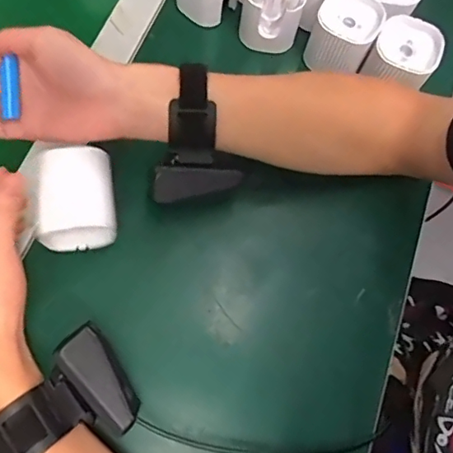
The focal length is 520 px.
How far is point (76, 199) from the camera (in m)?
0.37
